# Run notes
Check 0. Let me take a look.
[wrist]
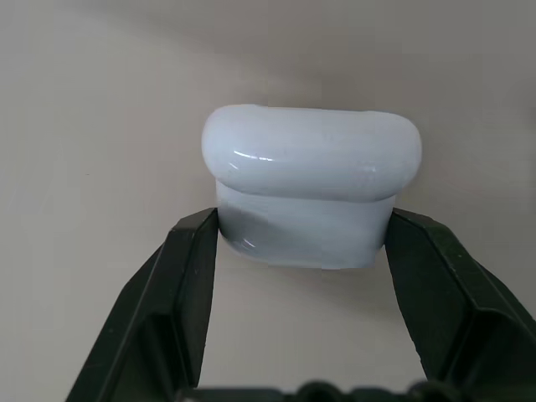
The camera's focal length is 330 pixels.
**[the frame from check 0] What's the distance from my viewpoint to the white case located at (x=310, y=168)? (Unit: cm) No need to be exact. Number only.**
8

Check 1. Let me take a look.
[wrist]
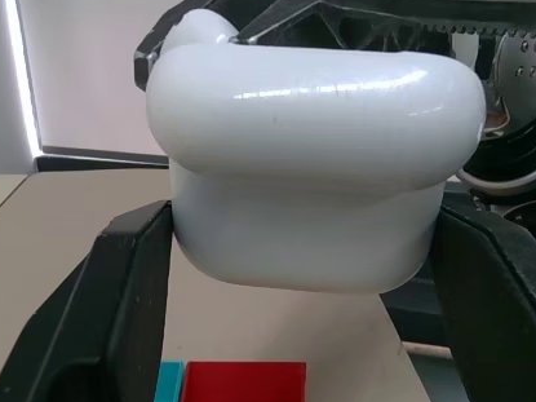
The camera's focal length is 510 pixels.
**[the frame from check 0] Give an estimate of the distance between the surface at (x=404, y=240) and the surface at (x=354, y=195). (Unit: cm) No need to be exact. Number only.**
2

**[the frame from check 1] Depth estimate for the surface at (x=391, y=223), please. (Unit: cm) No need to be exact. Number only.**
9

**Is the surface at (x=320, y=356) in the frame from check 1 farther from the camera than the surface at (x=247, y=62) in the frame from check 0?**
Yes

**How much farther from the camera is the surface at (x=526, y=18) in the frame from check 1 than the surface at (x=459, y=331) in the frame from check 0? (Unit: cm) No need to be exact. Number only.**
4

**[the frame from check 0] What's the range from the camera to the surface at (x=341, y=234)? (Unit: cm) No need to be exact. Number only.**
9

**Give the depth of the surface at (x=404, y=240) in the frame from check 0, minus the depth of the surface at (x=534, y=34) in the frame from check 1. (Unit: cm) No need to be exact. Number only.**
-2

